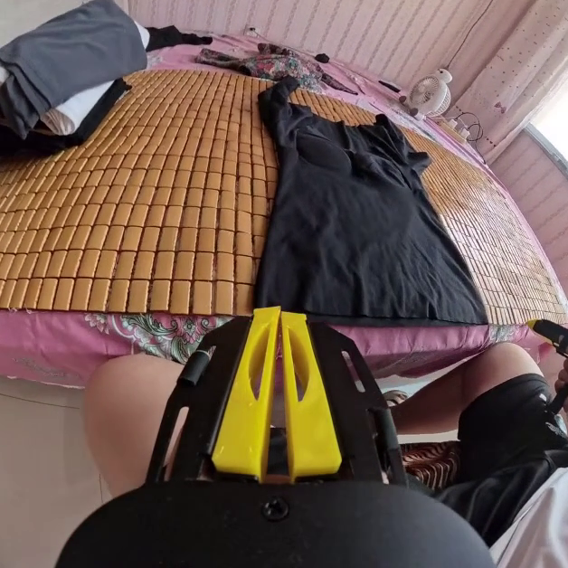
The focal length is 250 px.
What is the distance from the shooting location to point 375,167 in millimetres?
603

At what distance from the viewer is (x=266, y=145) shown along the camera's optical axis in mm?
564

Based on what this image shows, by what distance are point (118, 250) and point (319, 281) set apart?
12.16 inches

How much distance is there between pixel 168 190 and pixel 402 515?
0.49m

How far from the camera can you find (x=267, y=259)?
377 mm

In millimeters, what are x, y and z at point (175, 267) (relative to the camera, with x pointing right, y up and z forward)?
(-150, 25, 336)

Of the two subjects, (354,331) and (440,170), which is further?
(440,170)

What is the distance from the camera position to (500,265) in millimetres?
663

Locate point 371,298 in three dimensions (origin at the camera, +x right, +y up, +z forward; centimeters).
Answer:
(14.4, -2.1, 40.3)

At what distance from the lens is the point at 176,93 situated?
0.62 metres

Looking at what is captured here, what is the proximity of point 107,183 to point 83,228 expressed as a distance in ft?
0.36

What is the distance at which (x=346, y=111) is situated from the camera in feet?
2.88

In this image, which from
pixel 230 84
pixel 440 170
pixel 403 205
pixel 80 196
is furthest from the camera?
pixel 440 170

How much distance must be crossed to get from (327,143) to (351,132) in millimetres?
237

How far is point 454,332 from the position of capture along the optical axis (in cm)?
46.5

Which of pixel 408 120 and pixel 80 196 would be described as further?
pixel 408 120

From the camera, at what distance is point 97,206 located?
352mm

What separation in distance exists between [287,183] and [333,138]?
1.102 ft

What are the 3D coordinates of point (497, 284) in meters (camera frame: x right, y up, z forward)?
(0.634, 0.015, 0.597)

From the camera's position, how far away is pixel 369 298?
402mm

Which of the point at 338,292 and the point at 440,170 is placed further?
the point at 440,170

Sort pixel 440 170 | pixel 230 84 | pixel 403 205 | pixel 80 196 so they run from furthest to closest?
pixel 440 170, pixel 230 84, pixel 403 205, pixel 80 196

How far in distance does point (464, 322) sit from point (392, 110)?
1.28 metres
